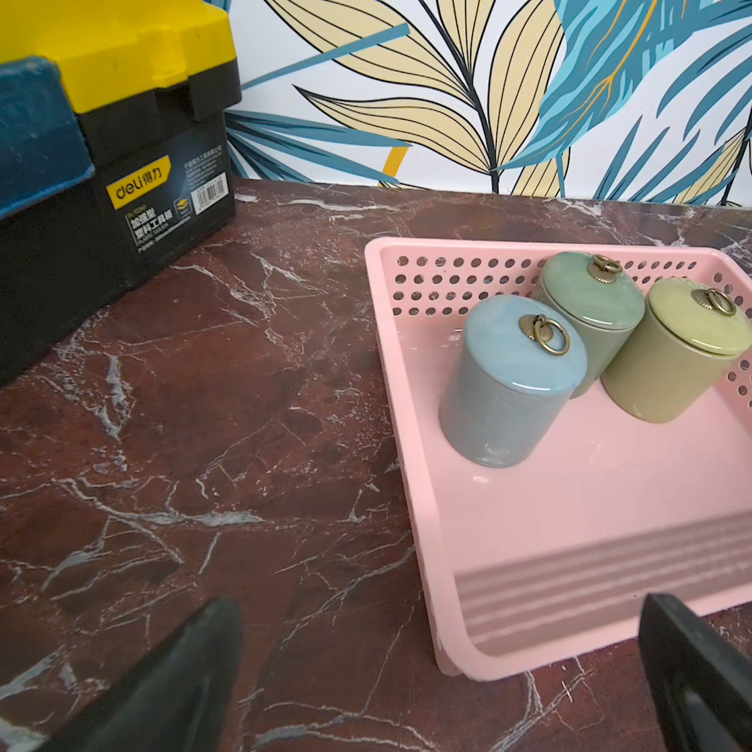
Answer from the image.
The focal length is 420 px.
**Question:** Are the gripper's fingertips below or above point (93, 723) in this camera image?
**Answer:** Above

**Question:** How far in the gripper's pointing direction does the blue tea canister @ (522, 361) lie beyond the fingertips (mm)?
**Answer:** Roughly 158 mm

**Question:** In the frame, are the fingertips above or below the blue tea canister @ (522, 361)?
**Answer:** Below

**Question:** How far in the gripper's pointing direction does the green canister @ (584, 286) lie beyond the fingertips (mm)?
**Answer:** Roughly 233 mm

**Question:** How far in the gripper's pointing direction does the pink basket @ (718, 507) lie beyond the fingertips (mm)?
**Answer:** Roughly 181 mm

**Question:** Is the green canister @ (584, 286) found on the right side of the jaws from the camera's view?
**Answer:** Yes

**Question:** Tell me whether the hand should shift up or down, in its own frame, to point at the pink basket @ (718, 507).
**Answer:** Down

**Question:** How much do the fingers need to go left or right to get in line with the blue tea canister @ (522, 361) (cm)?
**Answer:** Right by 4.8 cm

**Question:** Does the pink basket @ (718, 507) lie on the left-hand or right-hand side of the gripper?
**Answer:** Right

